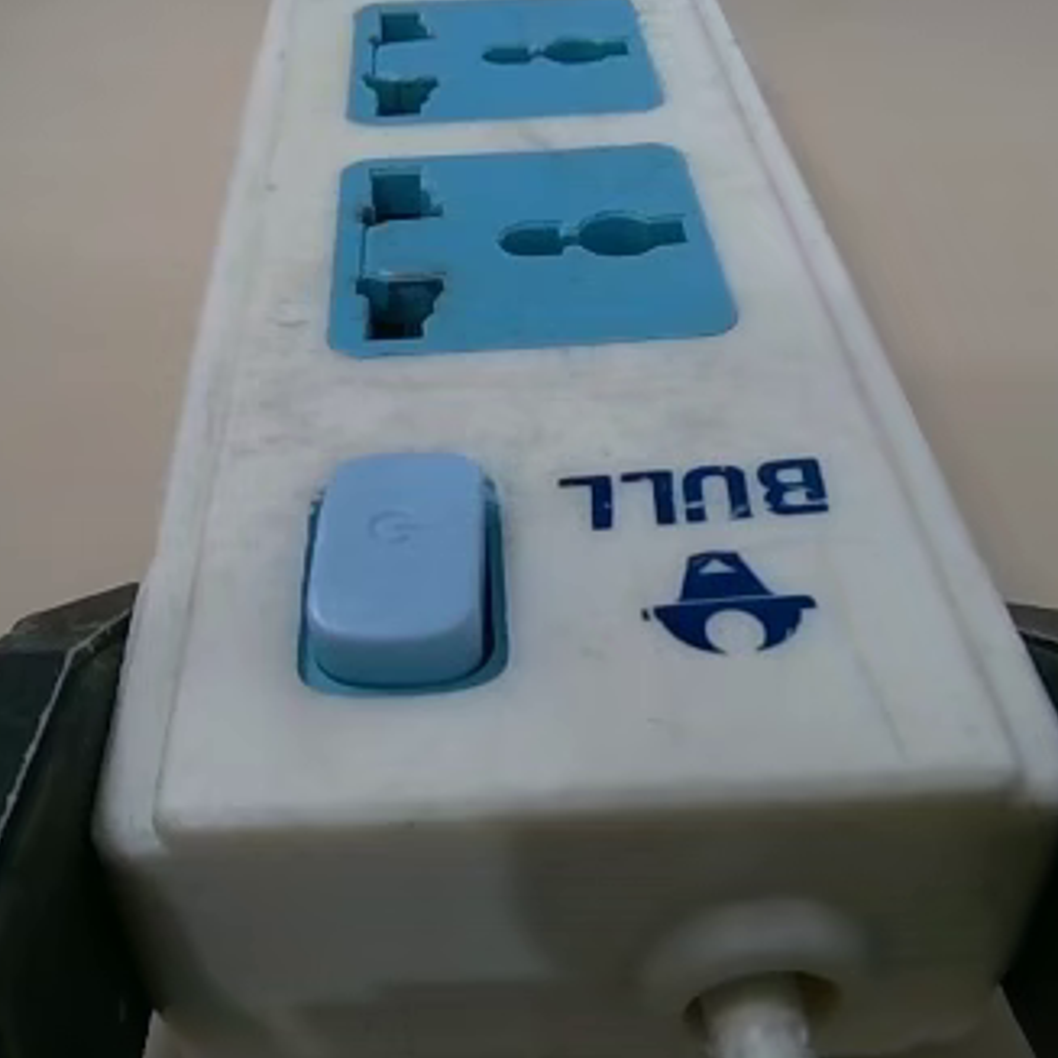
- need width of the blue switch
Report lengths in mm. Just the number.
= 11
